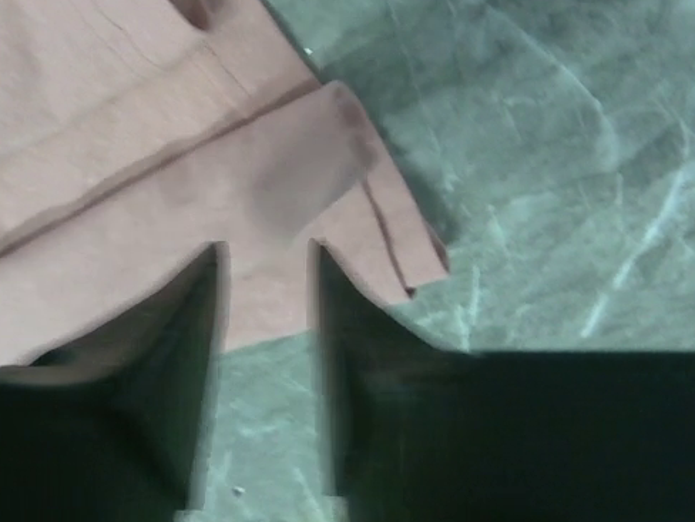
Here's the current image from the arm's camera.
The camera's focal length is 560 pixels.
With a tolerance of 2.9 cm, is the gripper pointed at the cloth near (64, 100)? Answer yes or no. -> no
How far should I advance the hand so its fingertips are level with the cloth near (64, 100)? Tell me briefly. -> I'd say 5.0 cm.
